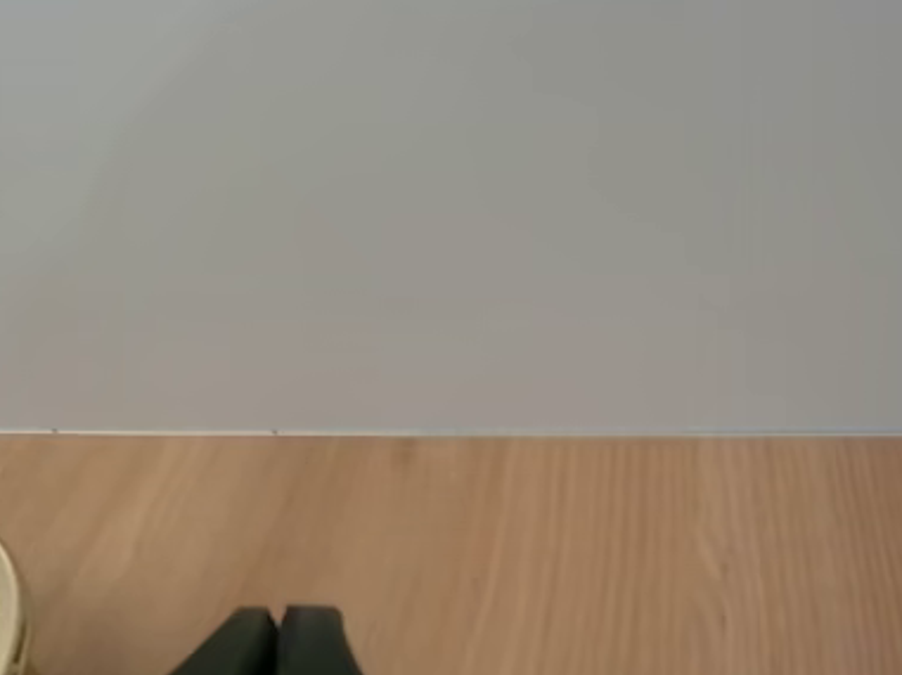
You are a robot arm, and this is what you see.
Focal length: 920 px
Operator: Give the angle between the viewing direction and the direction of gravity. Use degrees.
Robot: 56 degrees
